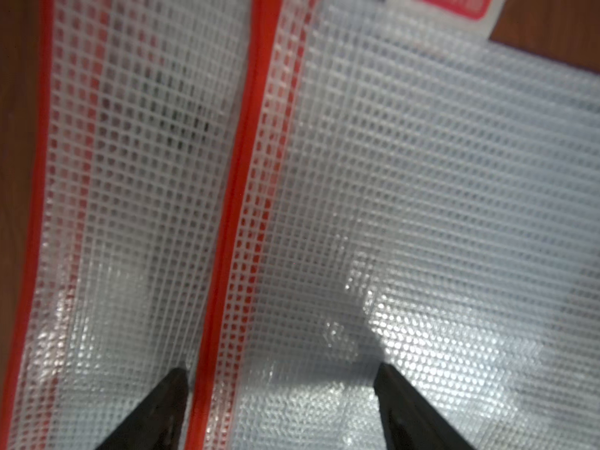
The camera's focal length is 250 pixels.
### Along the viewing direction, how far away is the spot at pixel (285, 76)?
0.074 meters

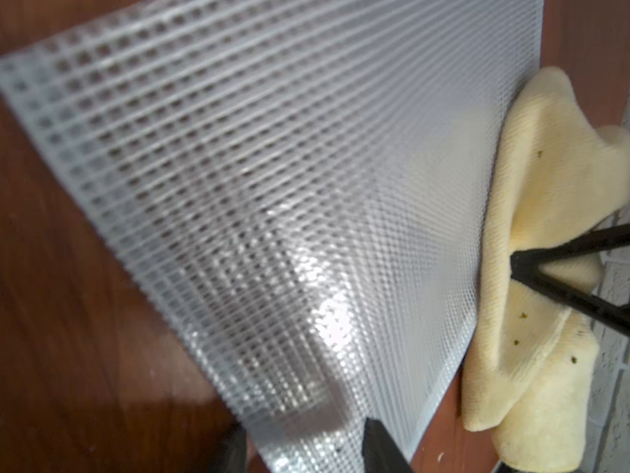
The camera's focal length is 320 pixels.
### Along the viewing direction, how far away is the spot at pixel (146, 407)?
0.074 meters

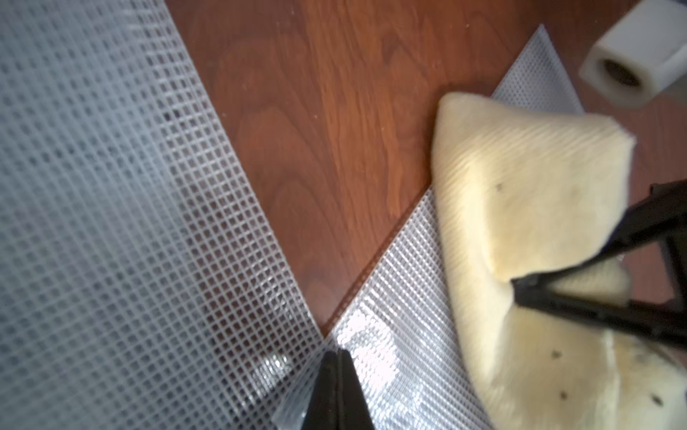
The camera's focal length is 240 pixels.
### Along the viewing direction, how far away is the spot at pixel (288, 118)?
0.089 meters

